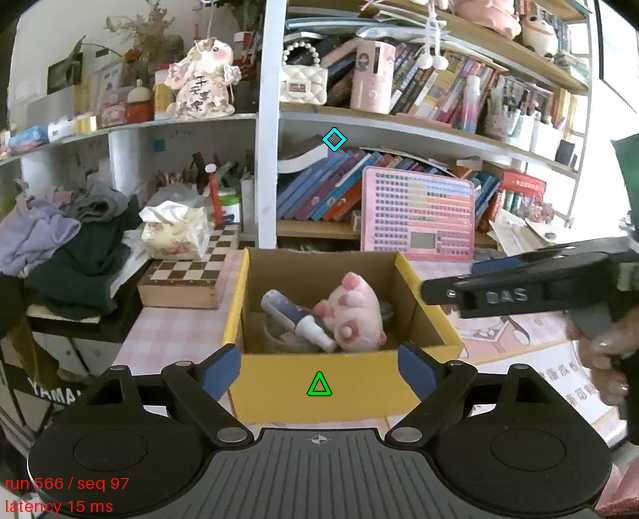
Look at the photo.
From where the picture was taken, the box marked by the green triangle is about 0.27 meters away.
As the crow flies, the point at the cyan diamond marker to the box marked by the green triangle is 0.75 meters.
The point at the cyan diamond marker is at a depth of 0.82 meters.
